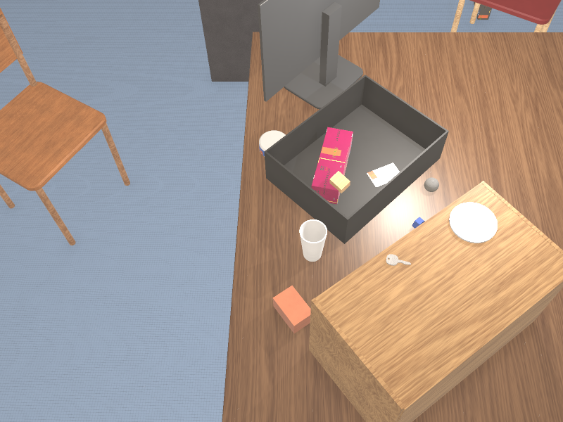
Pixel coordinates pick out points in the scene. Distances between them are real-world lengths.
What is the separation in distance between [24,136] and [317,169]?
1403 millimetres

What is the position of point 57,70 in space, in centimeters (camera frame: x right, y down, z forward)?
(-122.1, -76.5, 327.7)

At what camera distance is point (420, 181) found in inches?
65.96

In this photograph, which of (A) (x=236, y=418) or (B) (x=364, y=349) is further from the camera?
(A) (x=236, y=418)

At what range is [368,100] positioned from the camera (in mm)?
1794

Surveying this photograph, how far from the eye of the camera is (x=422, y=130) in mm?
1691

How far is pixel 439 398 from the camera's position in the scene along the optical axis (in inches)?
52.65

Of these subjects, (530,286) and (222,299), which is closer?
(530,286)

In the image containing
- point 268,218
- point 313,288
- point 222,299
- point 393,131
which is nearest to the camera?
point 313,288

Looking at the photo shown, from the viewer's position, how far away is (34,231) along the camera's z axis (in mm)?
2722

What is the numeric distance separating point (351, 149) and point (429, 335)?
2.400 ft

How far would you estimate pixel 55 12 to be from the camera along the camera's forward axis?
3.541 metres

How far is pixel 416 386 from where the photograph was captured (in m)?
1.089

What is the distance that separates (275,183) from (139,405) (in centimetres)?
115.2

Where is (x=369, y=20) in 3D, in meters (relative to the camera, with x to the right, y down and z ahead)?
(0.505, -1.089, 3.441)

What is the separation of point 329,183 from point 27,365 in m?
1.541

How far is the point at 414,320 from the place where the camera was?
115.7 centimetres

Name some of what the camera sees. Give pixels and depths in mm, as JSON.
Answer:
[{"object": "box", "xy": [332, 162], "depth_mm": 1632}, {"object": "key", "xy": [395, 260], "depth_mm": 1225}]
